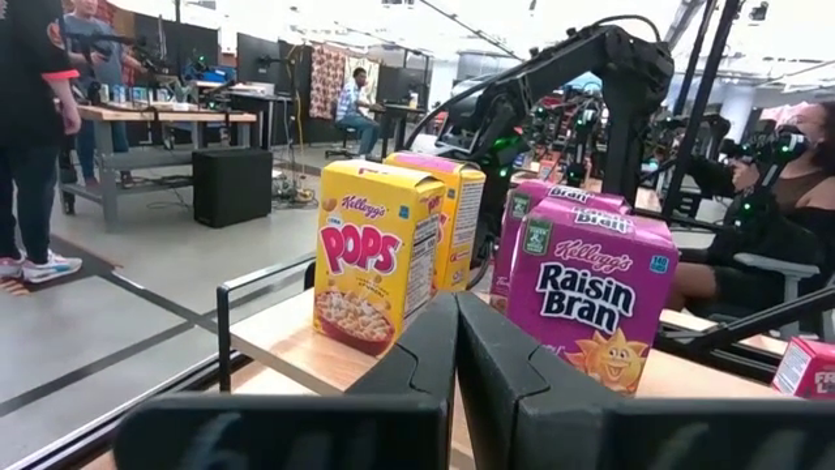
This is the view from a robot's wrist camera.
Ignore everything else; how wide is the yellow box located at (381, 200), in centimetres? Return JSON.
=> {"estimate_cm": 8.2}
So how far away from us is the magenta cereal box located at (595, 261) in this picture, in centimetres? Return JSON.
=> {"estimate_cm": 21.6}
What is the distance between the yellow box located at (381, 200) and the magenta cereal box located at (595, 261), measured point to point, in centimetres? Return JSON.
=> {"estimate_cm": 13.0}
